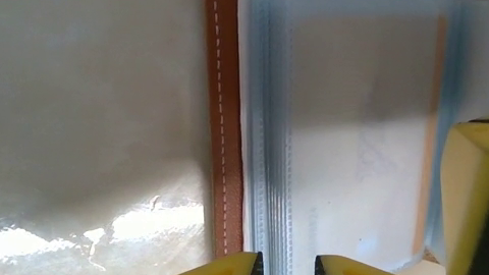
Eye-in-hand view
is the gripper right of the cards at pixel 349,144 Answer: No
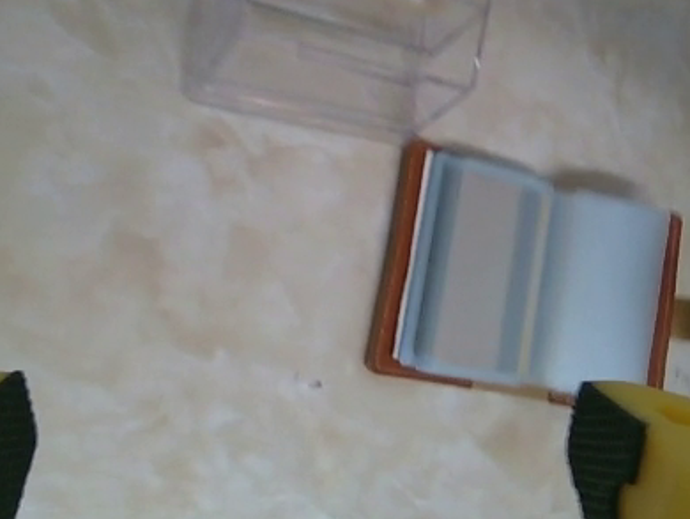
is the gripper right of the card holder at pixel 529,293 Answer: No
